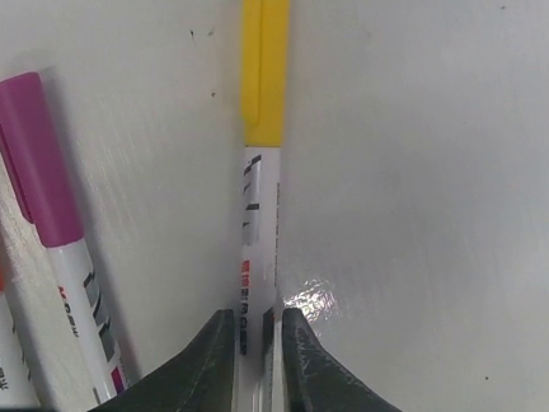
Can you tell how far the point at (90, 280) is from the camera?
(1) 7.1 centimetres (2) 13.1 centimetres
2

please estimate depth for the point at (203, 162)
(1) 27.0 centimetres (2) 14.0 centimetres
2

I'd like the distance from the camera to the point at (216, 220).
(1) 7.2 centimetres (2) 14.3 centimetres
2

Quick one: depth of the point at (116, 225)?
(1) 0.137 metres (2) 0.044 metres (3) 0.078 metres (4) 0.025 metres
1

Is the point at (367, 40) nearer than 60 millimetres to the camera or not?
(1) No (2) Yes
1

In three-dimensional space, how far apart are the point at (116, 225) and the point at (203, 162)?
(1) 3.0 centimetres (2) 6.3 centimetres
1

